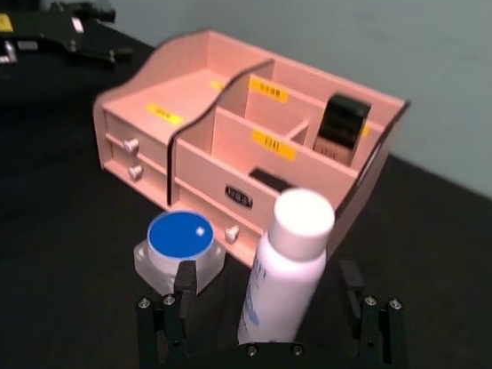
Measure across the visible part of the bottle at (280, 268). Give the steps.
Physical span ≈ 4.0 cm
Endpoints: (254, 262), (319, 278)
Apparent span = √((319 − 254)² + (278 − 262)²) = 67 px
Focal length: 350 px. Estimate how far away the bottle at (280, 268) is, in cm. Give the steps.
Depth = focal length × physical span ÷ apparent span = 350 × 4.0 ÷ 67 = 20.9 cm
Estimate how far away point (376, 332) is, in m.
0.12
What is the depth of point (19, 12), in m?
0.39
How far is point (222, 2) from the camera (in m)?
0.63
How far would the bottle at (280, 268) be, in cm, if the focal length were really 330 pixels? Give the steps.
Depth = focal length × physical span ÷ apparent span = 330 × 4.0 ÷ 67 = 19.7 cm
